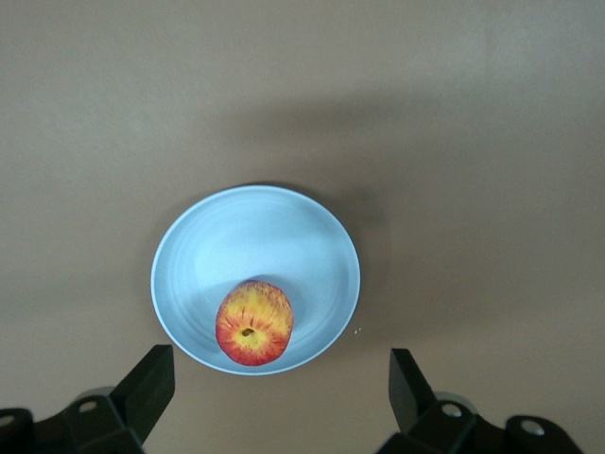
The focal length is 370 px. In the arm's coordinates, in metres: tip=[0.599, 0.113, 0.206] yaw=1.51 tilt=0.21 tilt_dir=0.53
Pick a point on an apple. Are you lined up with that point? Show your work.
Apple: at (255, 321)
Going straight down, the gripper lands at: (270, 241)
Gap right in the picture: about -0.016 m
Gap up in the picture: about -0.055 m
Picture right, in the arm's axes = (cos(yaw), sin(yaw)) = (cos(1.51), sin(1.51)) = (0.061, 0.998)
Picture up, in the arm's axes = (-sin(yaw), cos(yaw)) = (-0.998, 0.061)
Move = gap right * picture right + gap up * picture up = -0.016 * (0.061, 0.998) + (-0.055) * (-0.998, 0.061) = (0.054, -0.019) m
Goal = tip + move = (0.599, 0.113) + (0.054, -0.019) = (0.653, 0.094) m
Length of the move = sqrt(0.054^2 + (-0.019)^2) = 0.057 m
Lined up (within 0.02 m)? 0.057 >= 0.02, so no
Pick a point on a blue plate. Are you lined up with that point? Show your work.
Blue plate: at (267, 234)
Going straight down, the gripper lands at: (270, 241)
Gap right in the picture: about -0.001 m
Gap up in the picture: about 0.007 m
Picture right, in the arm's axes = (cos(yaw), sin(yaw)) = (cos(1.51), sin(1.51)) = (0.061, 0.998)
Picture up, in the arm's axes = (-sin(yaw), cos(yaw)) = (-0.998, 0.061)
Move = gap right * picture right + gap up * picture up = -0.001 * (0.061, 0.998) + 0.007 * (-0.998, 0.061) = (-0.007, -0.001) m
Goal = tip + move = (0.599, 0.113) + (-0.007, -0.001) = (0.592, 0.112) m
Length of the move = sqrt((-0.007)^2 + (-0.001)^2) = 0.007 m
Lined up (within 0.02 m)? 0.007 < 0.02, so yes
